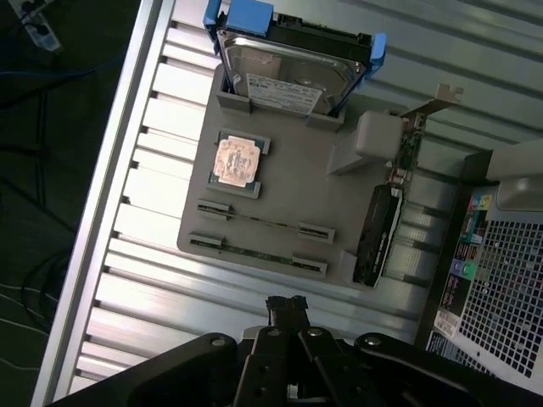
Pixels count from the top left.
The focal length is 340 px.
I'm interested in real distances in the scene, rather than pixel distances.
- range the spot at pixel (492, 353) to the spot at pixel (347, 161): 19.7 centimeters
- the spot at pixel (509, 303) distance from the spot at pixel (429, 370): 23.5 centimeters
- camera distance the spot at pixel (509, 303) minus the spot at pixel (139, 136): -10.0 centimeters
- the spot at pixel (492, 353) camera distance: 27.0 centimeters
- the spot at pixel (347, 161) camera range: 28.5 centimeters
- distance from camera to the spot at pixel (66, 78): 115.4 centimeters
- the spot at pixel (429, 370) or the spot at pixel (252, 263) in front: the spot at pixel (429, 370)
